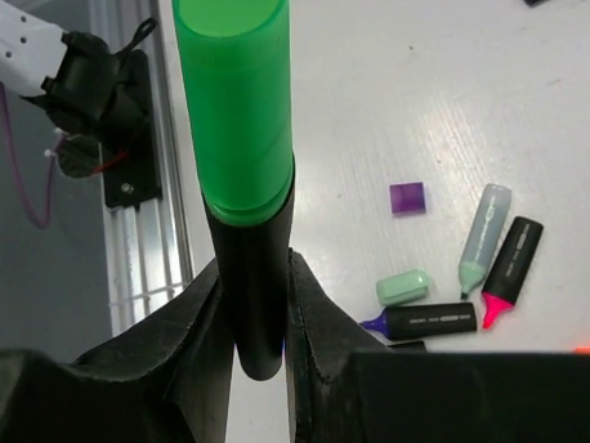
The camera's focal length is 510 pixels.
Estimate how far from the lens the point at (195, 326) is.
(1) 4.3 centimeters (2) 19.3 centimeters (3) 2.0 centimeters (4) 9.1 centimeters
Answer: (4) 9.1 centimeters
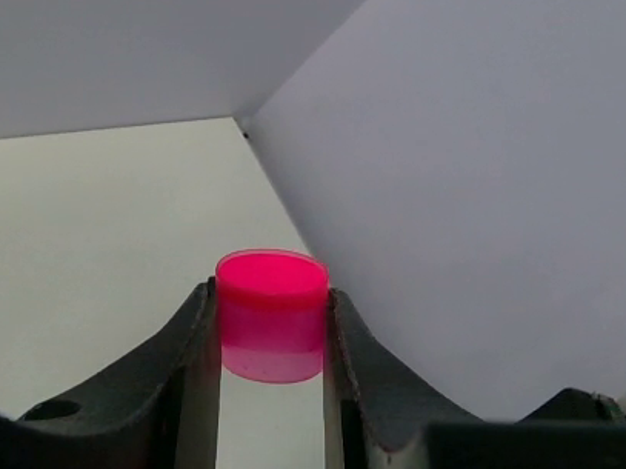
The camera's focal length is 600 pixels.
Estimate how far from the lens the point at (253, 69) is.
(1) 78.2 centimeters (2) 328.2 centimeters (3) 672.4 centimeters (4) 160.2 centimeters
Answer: (1) 78.2 centimeters
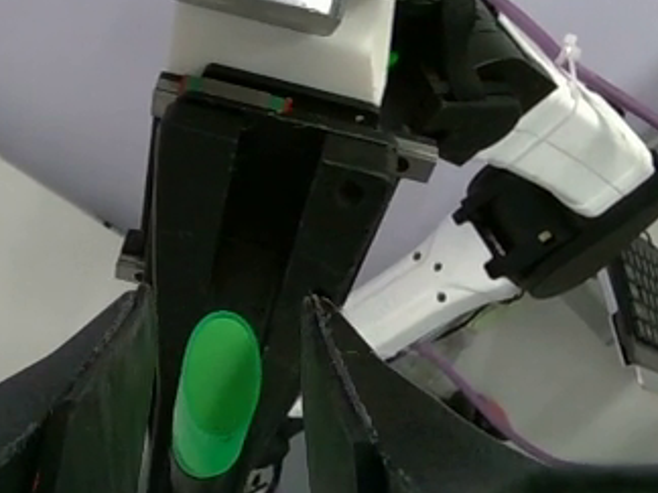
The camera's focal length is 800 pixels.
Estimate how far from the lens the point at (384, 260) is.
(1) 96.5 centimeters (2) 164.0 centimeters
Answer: (1) 96.5 centimeters
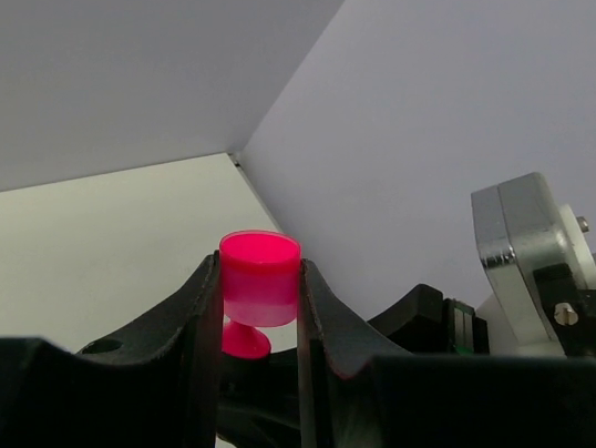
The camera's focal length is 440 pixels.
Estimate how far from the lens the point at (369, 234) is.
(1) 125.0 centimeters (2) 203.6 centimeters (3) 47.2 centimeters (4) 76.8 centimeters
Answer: (4) 76.8 centimeters
